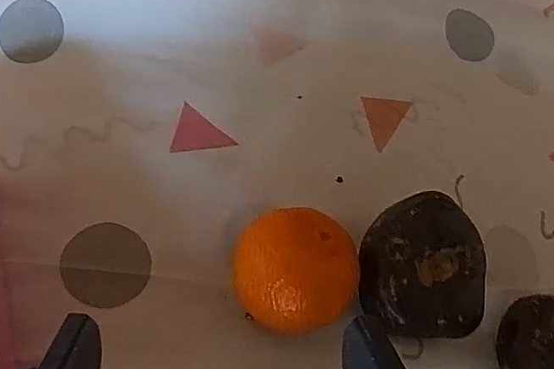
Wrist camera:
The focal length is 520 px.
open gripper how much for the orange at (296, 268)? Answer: The real-world width of the orange at (296, 268) is close to 3.7 cm.
